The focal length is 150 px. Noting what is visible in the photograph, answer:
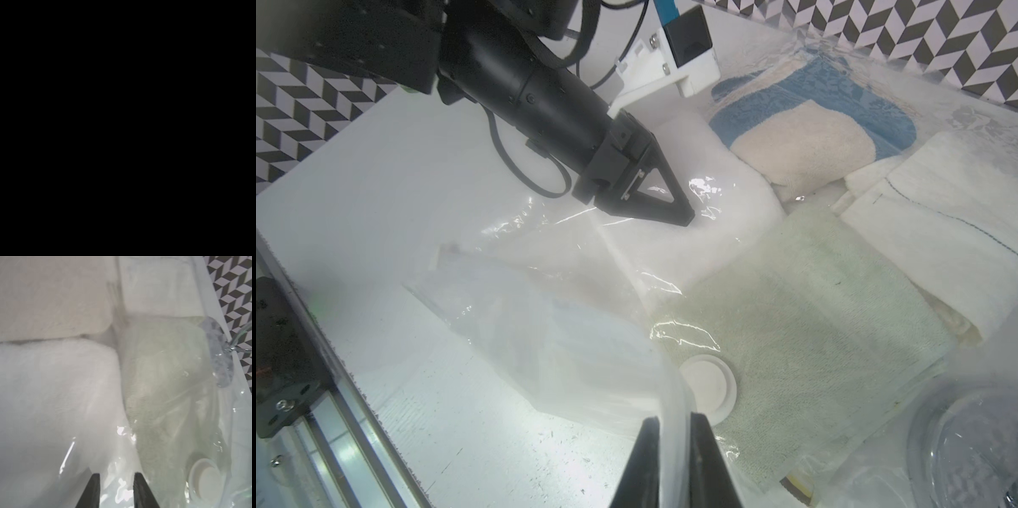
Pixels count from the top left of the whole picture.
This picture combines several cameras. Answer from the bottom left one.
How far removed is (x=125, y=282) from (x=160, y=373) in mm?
117

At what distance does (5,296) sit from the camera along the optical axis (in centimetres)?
9.5

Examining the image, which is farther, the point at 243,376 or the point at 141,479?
the point at 243,376

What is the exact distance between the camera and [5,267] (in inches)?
3.90

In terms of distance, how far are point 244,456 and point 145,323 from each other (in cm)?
38.8

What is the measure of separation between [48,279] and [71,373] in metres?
0.078

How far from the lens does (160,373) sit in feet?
0.551

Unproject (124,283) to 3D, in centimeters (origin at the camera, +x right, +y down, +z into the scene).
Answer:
(-0.3, -11.4, 19.1)

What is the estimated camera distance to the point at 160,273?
0.783 feet

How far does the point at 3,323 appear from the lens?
91 millimetres

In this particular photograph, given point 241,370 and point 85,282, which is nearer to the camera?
point 85,282

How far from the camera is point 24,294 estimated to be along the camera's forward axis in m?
0.104

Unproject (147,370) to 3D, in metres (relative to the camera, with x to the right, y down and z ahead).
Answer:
(0.021, -0.010, 0.159)

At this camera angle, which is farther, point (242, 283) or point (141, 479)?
point (242, 283)

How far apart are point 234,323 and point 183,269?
313 mm

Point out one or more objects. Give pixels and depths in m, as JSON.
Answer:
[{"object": "white towel", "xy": [0, 400], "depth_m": 0.081}]

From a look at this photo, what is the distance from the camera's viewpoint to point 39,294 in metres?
0.111

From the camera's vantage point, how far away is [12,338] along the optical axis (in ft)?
0.302
